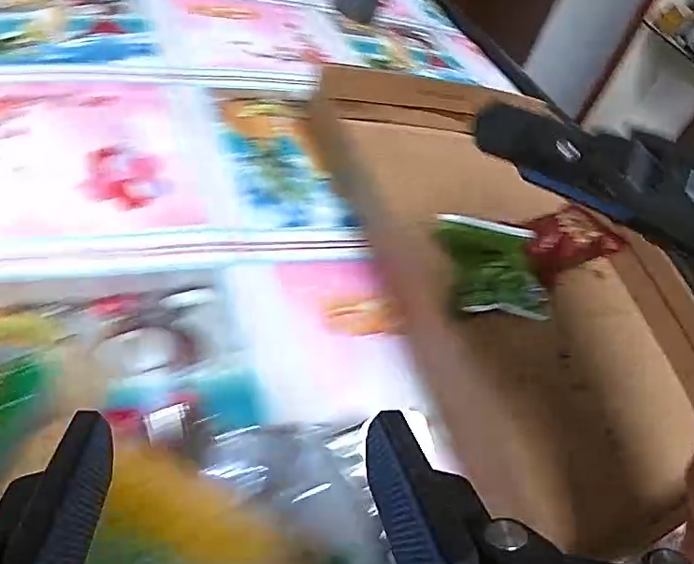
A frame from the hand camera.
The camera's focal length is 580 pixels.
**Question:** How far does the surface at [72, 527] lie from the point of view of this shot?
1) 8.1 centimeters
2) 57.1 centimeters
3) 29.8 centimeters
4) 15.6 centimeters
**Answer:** 1)

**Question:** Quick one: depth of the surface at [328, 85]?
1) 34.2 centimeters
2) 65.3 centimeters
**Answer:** 1)

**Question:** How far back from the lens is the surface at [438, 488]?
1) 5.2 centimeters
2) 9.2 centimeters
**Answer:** 2)

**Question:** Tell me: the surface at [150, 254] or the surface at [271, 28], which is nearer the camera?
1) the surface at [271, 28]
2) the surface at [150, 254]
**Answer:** 2)

